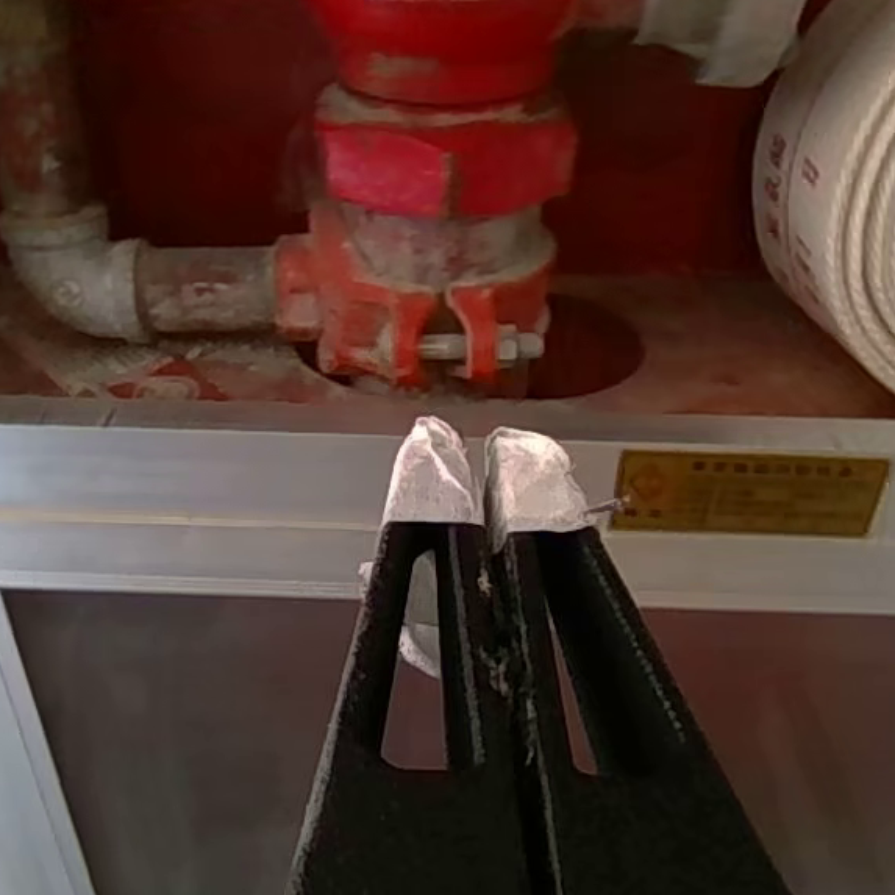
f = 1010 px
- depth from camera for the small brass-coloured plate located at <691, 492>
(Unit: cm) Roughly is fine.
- The camera is 35cm from the small brass-coloured plate located at <691, 492>.
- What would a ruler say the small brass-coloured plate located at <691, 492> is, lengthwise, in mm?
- It comes to about 92mm.
